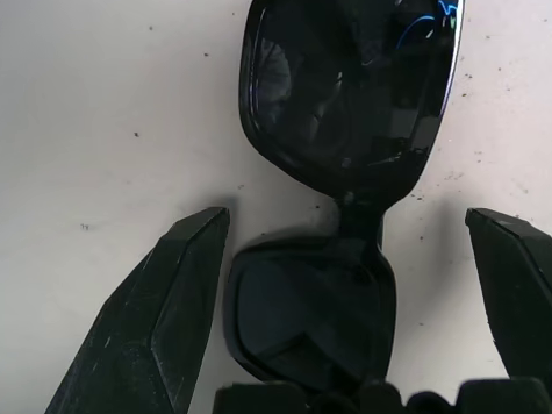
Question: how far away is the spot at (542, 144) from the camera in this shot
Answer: 14.1 centimetres.

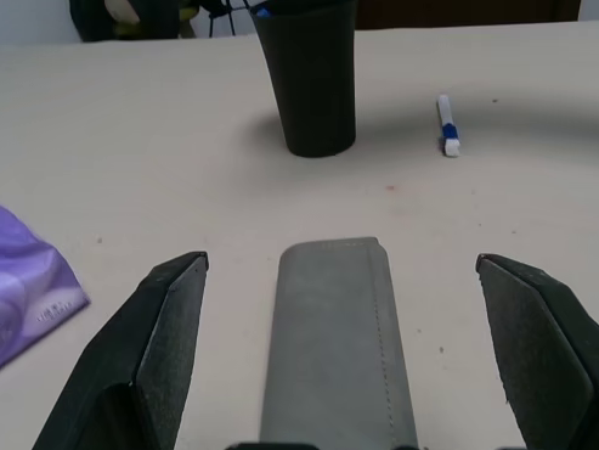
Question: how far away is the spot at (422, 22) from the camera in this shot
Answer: 212.4 centimetres.

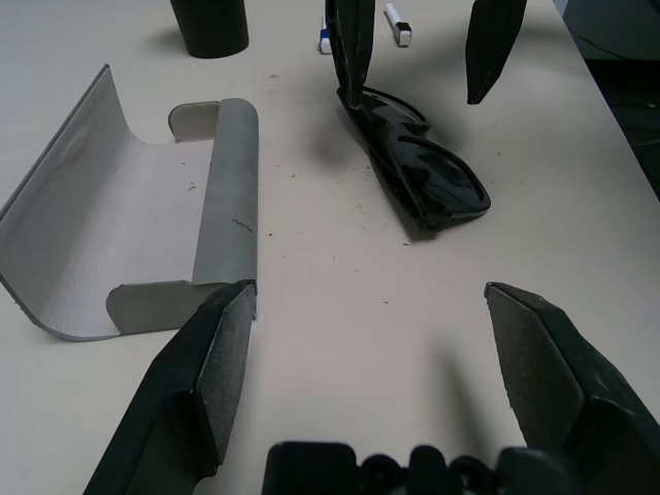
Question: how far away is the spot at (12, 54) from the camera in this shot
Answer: 41.0 centimetres.

